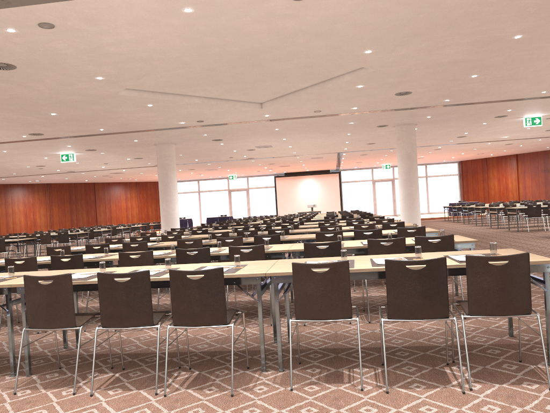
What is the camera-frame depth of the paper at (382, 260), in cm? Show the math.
Edge pixels: (373, 262), (409, 260)
Real size across the line of sight ≈ 31.3 cm
Apparent size = √((409 - 373)² + (262 - 260)²) = 36 px
Focal length ≈ 480 px
Depth = focal length · real size / apparent size = 480 · 31.3 / 36 = 417.3 cm
